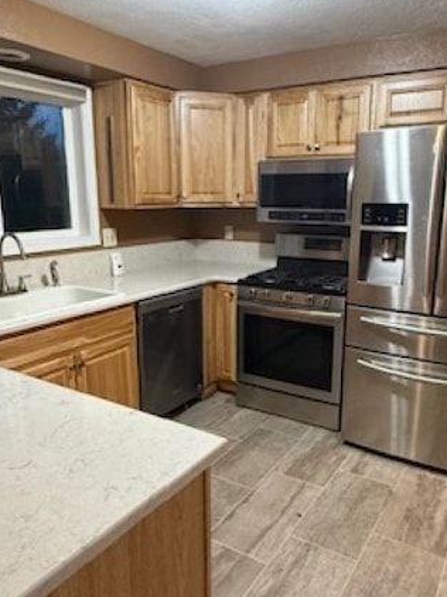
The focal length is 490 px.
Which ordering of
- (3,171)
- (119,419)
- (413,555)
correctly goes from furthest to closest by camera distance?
(3,171), (413,555), (119,419)

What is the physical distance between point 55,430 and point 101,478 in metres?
0.24

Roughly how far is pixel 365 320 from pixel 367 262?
313 millimetres

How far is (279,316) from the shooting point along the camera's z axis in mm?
2971

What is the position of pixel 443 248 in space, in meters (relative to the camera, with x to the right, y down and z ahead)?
(1.06, -0.23, 2.31)

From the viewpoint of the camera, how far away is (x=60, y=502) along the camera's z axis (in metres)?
0.85

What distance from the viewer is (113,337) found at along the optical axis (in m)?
2.67

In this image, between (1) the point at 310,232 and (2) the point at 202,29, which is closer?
(2) the point at 202,29

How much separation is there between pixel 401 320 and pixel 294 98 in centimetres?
162

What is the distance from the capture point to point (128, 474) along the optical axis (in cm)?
93

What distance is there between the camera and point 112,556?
0.87m

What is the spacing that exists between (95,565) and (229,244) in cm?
323

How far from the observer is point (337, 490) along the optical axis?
94.1 inches

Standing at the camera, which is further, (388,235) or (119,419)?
(388,235)

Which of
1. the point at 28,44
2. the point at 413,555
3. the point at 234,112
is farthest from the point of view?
the point at 234,112

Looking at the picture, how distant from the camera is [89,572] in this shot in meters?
0.83

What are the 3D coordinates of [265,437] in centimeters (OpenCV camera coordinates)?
(26, 85, 291)

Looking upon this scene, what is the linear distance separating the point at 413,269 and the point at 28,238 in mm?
2190

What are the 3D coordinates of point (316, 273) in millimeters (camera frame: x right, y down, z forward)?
(637, -159, 3308)

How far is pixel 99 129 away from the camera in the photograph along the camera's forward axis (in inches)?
125

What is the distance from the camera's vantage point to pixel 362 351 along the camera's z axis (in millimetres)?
2651

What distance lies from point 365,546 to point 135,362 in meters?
1.52

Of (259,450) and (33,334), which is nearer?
(33,334)
